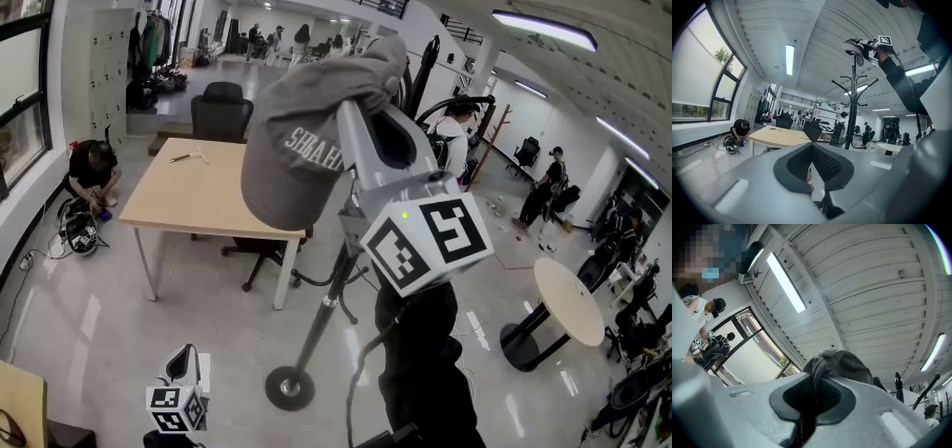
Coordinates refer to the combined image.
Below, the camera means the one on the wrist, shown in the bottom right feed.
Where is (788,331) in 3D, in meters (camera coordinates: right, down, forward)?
(-0.745, -0.162, 2.142)

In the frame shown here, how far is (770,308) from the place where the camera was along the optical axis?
6.343 ft

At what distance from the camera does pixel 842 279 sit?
2.688 ft

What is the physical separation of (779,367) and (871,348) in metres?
2.959

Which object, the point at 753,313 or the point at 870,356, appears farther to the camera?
the point at 753,313

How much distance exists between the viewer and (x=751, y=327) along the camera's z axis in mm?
2030

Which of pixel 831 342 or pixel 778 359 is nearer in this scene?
pixel 831 342

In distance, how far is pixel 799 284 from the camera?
1.147m

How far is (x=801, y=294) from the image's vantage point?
4.113 feet

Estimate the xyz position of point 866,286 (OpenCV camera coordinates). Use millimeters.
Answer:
(761, -716, 705)

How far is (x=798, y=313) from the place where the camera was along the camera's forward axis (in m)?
1.574

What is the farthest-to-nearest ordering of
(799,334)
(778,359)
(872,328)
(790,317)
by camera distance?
(778,359), (799,334), (790,317), (872,328)

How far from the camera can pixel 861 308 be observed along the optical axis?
91.4cm

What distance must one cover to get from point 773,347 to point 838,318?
7.842 feet

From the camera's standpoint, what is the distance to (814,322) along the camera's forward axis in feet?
4.987

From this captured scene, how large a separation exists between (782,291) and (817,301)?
0.960m

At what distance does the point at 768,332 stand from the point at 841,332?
2.268m

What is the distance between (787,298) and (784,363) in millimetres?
2285

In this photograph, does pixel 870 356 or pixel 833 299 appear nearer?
pixel 833 299

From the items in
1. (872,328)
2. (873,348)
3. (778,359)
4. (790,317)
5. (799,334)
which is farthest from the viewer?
(778,359)

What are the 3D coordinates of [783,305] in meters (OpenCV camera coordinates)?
(-0.738, -0.783, 1.620)

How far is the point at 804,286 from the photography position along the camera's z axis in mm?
1133

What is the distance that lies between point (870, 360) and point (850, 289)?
1700 mm
